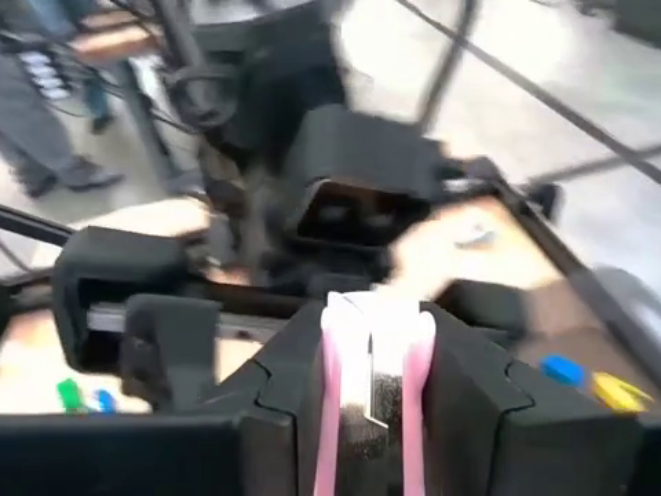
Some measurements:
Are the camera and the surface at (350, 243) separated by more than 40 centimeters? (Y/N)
N.

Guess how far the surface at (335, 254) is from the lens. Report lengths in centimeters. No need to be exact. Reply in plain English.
The distance between the lens and the surface at (335, 254) is 18 centimeters.

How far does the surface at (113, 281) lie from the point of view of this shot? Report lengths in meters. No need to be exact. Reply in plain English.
The distance from the camera to the surface at (113, 281) is 0.14 meters.

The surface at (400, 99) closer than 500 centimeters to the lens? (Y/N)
Y.

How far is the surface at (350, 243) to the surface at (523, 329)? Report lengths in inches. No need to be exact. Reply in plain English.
distance from the surface at (350, 243) to the surface at (523, 329) is roughly 3 inches

